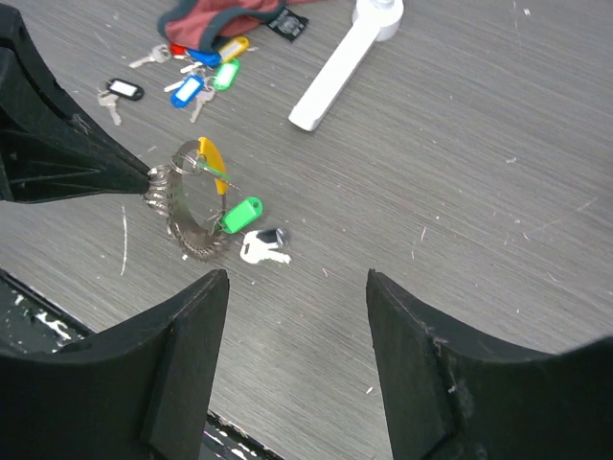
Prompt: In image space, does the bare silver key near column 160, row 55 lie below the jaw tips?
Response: no

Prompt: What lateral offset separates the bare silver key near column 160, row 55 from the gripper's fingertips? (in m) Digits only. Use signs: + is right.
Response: -0.175

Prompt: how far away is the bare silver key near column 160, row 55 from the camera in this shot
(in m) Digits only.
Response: 0.469

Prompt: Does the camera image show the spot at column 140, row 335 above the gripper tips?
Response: no

